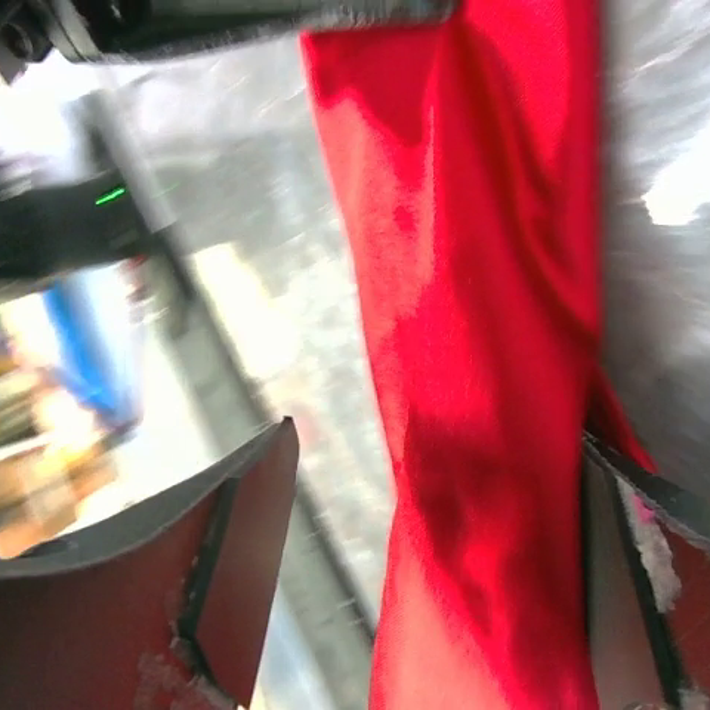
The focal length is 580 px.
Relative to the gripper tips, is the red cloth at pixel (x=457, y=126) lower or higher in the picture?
higher
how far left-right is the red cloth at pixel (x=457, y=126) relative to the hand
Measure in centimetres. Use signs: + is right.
+0.8
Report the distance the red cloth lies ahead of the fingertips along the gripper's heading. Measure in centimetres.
3.7
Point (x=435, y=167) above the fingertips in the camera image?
yes
